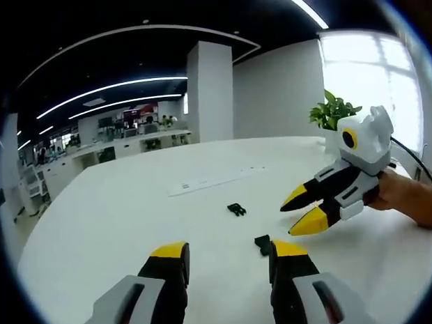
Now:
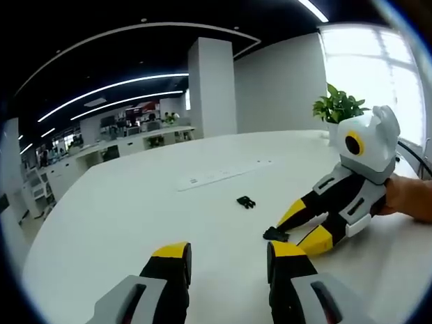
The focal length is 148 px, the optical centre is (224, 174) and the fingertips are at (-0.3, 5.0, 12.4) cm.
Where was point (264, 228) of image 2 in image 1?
[256, 234]
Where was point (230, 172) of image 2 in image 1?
[224, 178]
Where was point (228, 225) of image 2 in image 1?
[219, 232]
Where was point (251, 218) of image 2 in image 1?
[243, 225]
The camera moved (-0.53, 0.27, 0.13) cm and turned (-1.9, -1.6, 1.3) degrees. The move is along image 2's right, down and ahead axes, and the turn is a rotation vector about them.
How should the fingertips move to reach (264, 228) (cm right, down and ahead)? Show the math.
In image 1: (256, 234)
Lens distortion: small
With the camera's turn undone = (256, 234) rotated by (1.9, 1.6, -1.3) degrees = (261, 228)
Shift in x = 261 − 264 = -3 px, too small to triangulate
Estimated depth ≈ 17.5 cm
Right of the camera ≈ 5.1 cm
Down from the camera ≈ 6.9 cm
From the fingertips = (right, down, depth) − fingertips = (5.1, 6.9, 17.5) − (-0.3, 5.0, 12.4) = (5.4, 1.9, 5.1) cm
Between the fingers? no
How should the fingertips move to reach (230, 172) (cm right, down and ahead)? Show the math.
In image 1: (224, 178)
Lens distortion: small
With the camera's turn undone = (224, 178) rotated by (1.9, 1.6, -1.3) degrees = (228, 173)
Shift in x = 228 − 230 = -2 px, too small to triangulate
Estimated depth ≈ 35.0 cm
Right of the camera ≈ 1.6 cm
Down from the camera ≈ -0.4 cm
From the fingertips = (right, down, depth) − fingertips = (1.6, -0.4, 35.0) − (-0.3, 5.0, 12.4) = (1.9, -5.4, 22.6) cm
Between the fingers? no
